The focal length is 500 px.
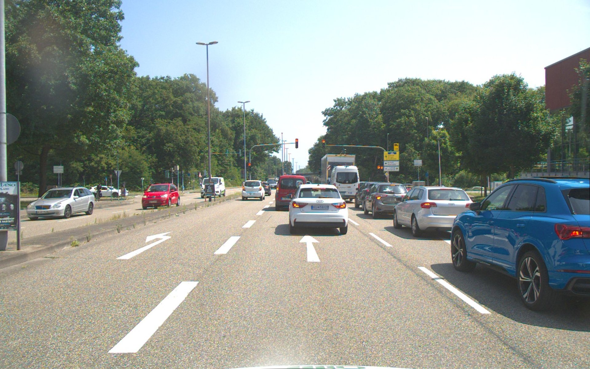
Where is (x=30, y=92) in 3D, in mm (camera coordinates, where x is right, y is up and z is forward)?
(-19399, 6124, 35716)

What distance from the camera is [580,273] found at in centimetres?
544

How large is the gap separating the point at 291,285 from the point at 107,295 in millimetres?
2524

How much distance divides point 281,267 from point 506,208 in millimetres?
3805

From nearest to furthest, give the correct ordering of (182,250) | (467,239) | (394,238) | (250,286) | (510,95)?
(250,286), (467,239), (182,250), (394,238), (510,95)

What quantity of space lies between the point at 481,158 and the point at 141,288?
32.3 m

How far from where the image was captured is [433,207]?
44.9ft

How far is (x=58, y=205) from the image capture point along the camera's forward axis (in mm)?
23281

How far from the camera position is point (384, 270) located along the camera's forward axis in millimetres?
8612

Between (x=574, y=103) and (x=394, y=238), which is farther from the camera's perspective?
(x=574, y=103)

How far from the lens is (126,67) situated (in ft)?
108

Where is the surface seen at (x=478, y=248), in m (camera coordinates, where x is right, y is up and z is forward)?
(2.90, -1.04, 8.05)

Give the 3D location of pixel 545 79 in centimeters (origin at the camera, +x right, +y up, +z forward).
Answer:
(2514, 991, 5080)

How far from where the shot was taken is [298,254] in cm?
1030

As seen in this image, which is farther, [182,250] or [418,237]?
[418,237]

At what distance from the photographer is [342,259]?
31.5ft

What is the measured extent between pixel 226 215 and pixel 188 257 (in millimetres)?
11536

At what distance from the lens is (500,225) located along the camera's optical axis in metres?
7.24

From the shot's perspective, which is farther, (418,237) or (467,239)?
(418,237)

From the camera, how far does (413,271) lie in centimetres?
855

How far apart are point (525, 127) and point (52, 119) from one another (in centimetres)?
3064

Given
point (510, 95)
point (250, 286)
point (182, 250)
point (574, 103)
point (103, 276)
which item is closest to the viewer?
point (250, 286)

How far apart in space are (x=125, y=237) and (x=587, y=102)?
18.1 m
